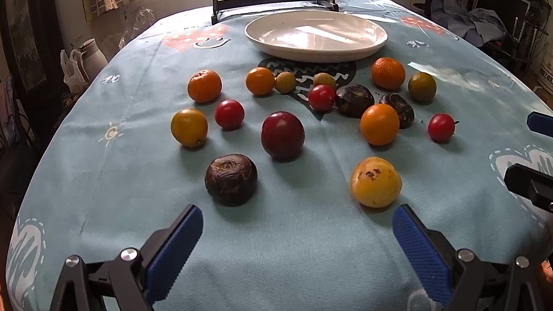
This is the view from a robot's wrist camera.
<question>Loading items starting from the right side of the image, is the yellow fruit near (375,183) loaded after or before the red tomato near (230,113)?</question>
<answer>before</answer>
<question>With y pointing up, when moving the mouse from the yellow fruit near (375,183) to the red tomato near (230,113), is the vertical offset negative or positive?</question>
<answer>positive</answer>
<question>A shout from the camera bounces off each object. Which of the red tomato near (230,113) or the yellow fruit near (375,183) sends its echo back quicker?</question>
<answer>the yellow fruit</answer>
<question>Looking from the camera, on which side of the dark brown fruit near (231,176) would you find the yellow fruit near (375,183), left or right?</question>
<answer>right</answer>
